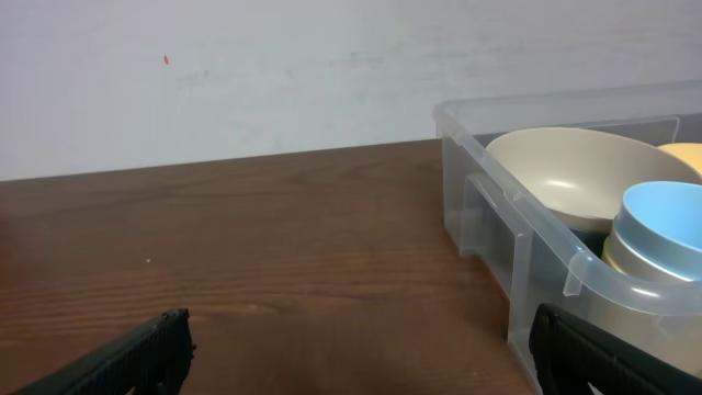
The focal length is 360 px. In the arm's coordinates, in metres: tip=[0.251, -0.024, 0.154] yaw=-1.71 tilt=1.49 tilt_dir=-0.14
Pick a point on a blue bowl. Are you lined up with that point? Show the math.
Blue bowl: pixel (659, 218)
Spot straight below the gripper: below the picture
Gap right in the picture ≈ 0.185 m
Gap up in the picture ≈ 0.114 m
Picture right, in the arm's axes = (cos(yaw), sin(yaw)) = (cos(-1.71), sin(-1.71)) = (-0.139, -0.990)
Picture up, in the arm's axes = (-sin(yaw), cos(yaw)) = (0.990, -0.139)
Move = gap right × picture right + gap up × picture up = 0.185 × (-0.139, -0.990) + 0.114 × (0.990, -0.139) = (0.087, -0.199) m
New position = tip + move = (0.251, -0.024) + (0.087, -0.199) = (0.338, -0.223) m
Length of the move = √(0.087² + (-0.199)²) = 0.217 m
Lined up (within 0.02 m)? 0.217 ≥ 0.02, so no
